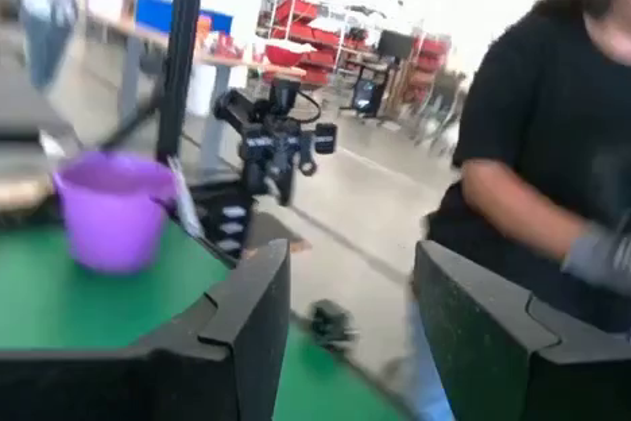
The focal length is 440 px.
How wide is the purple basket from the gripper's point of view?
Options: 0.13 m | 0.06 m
0.13 m
